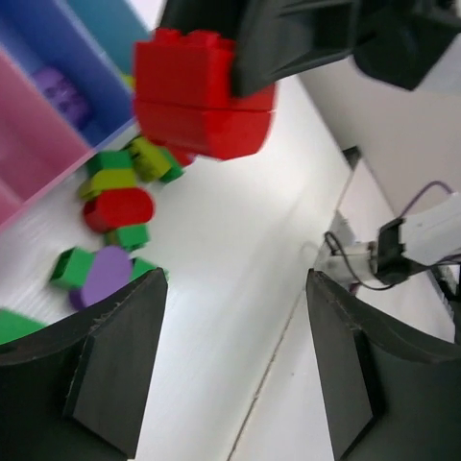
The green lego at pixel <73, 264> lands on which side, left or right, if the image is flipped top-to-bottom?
left
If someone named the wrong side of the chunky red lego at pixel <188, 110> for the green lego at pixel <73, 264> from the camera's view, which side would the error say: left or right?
right
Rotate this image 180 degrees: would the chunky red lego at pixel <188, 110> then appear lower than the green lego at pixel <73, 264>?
yes
